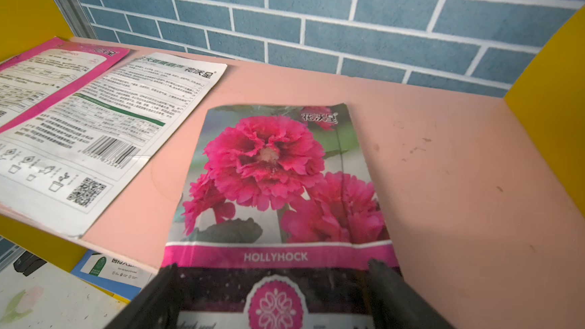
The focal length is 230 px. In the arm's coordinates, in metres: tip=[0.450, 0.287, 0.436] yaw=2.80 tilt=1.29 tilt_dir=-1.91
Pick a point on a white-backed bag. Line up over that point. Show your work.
White-backed bag: pixel (81, 135)
Spot straight below the gripper: (269, 271)
Error right in the picture: about -0.141 m
Error up in the picture: about 0.090 m
Picture right, in the arm's axes = (cos(yaw), sin(yaw)) = (cos(2.80), sin(2.80)) = (-0.942, 0.335)
Picture up, in the arm's axes = (-sin(yaw), cos(yaw)) = (-0.335, -0.942)
Move = error right * picture right + error up * picture up = -0.141 * (-0.942, 0.335) + 0.090 * (-0.335, -0.942) = (0.103, -0.132) m
Goal = tip + move = (0.450, 0.287) + (0.103, -0.132) = (0.553, 0.155) m
Length of the move = sqrt(0.103^2 + (-0.132)^2) = 0.167 m
Lined up before the move (within 0.02 m)? 0.167 >= 0.02, so no
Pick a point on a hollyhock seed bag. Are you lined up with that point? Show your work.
Hollyhock seed bag: pixel (267, 171)
Spot straight below the gripper: (269, 271)
Error right in the picture: about -0.002 m
Error up in the picture: about 0.049 m
Picture right, in the arm's axes = (cos(yaw), sin(yaw)) = (cos(2.80), sin(2.80)) = (-0.942, 0.335)
Picture up, in the arm's axes = (-sin(yaw), cos(yaw)) = (-0.335, -0.942)
Move = error right * picture right + error up * picture up = -0.002 * (-0.942, 0.335) + 0.049 * (-0.335, -0.942) = (-0.015, -0.047) m
Goal = tip + move = (0.450, 0.287) + (-0.015, -0.047) = (0.435, 0.240) m
Length of the move = sqrt((-0.015)^2 + (-0.047)^2) = 0.049 m
Lined up (within 0.02 m)? 0.049 >= 0.02, so no
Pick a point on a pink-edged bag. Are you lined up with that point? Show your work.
Pink-edged bag: pixel (12, 80)
Spot straight below the gripper: (269, 271)
Error right in the picture: about -0.251 m
Error up in the picture: about 0.160 m
Picture right, in the arm's axes = (cos(yaw), sin(yaw)) = (cos(2.80), sin(2.80)) = (-0.942, 0.335)
Picture up, in the arm's axes = (-sin(yaw), cos(yaw)) = (-0.335, -0.942)
Move = error right * picture right + error up * picture up = -0.251 * (-0.942, 0.335) + 0.160 * (-0.335, -0.942) = (0.183, -0.235) m
Goal = tip + move = (0.450, 0.287) + (0.183, -0.235) = (0.633, 0.052) m
Length of the move = sqrt(0.183^2 + (-0.235)^2) = 0.298 m
Lined up (within 0.02 m)? 0.298 >= 0.02, so no
